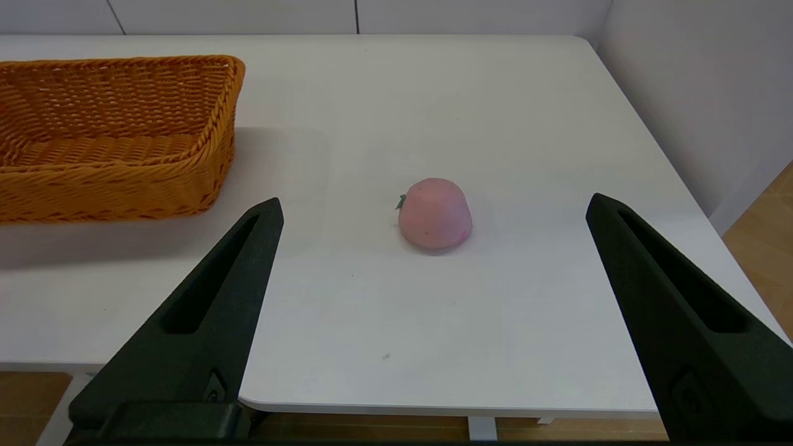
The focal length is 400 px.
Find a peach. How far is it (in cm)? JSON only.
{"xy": [435, 214], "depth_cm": 31.7}
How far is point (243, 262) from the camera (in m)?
0.09
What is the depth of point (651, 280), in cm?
9.1
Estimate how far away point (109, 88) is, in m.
0.42
